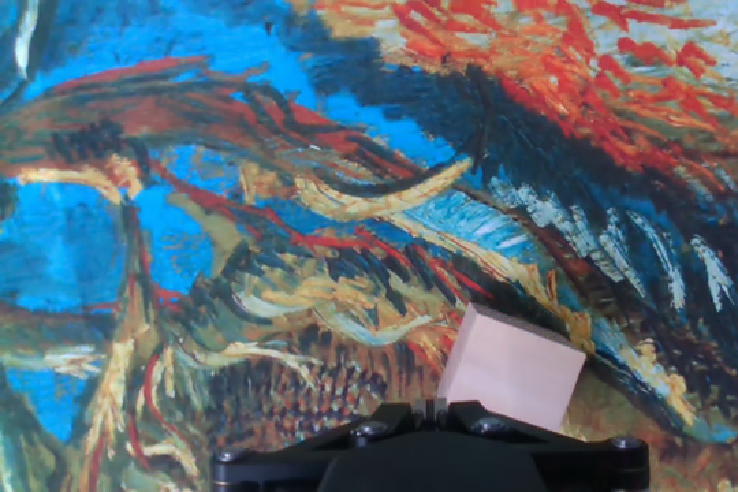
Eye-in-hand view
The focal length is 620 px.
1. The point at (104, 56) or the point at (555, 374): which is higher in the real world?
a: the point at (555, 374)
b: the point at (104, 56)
a
